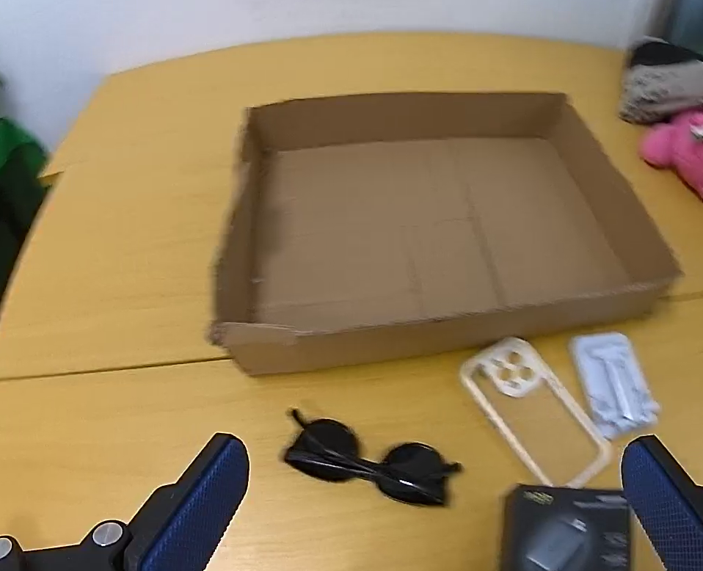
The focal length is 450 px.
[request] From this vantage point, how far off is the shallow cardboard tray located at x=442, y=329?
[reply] 36.1 cm
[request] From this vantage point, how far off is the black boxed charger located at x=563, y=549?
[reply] 25.2 cm
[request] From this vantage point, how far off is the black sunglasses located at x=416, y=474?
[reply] 33.4 cm
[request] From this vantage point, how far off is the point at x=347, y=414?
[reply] 38.1 cm
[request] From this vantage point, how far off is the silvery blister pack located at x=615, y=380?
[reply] 36.1 cm
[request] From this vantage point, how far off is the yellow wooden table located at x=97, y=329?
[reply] 44.8 cm
